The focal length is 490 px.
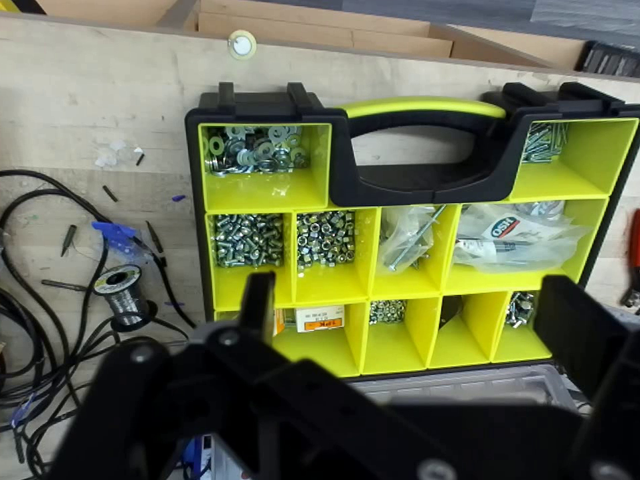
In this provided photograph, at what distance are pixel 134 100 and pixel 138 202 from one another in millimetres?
111

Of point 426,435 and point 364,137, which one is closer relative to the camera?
point 426,435

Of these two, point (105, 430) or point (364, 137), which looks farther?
point (364, 137)

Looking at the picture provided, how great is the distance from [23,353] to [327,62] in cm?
48.9

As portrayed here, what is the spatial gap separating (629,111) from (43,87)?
1.766 ft

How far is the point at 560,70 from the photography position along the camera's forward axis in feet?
1.769

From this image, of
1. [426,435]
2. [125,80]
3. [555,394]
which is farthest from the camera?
[555,394]

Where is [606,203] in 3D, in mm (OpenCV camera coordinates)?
(292, -37, 503)

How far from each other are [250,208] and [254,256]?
114mm

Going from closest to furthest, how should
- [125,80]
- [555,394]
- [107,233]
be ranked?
[125,80] → [107,233] → [555,394]

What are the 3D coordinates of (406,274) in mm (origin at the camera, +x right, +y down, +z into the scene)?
(96, 38, 551)

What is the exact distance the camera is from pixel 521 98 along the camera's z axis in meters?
0.469

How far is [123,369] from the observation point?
0.101 m

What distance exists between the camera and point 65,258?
547mm

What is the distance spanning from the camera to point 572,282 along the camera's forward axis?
0.485 feet

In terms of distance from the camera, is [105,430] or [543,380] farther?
[543,380]

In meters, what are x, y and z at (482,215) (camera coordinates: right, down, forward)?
(0.172, -0.026, 0.524)

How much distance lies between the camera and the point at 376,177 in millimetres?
491

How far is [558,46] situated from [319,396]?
1.472 m

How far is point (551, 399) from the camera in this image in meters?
0.601

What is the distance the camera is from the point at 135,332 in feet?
1.989

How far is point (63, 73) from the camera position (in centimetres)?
45.1

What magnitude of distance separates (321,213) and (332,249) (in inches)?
1.80
